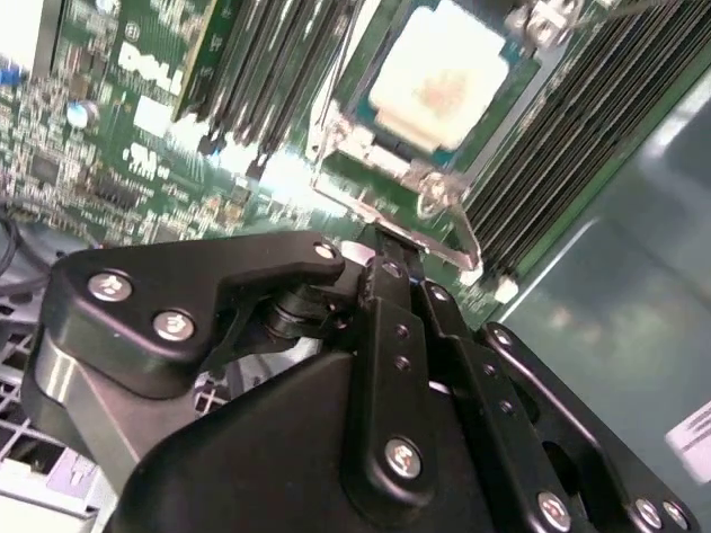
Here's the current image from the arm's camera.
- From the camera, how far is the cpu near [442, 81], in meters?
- Estimated at 0.172m.
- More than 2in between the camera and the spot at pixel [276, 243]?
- Yes.
